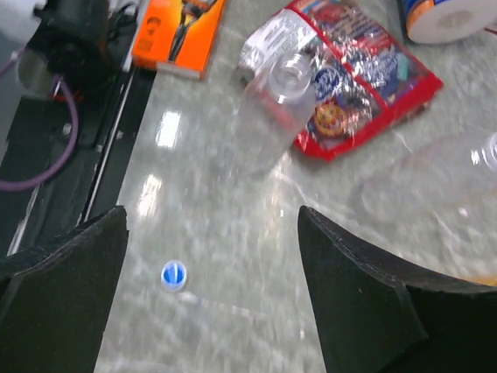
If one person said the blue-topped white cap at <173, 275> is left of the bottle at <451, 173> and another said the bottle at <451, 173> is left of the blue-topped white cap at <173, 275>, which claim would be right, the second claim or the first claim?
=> the first claim
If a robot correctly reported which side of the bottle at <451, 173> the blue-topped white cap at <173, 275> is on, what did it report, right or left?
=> left
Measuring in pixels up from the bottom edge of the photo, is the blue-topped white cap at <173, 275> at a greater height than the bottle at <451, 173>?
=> no
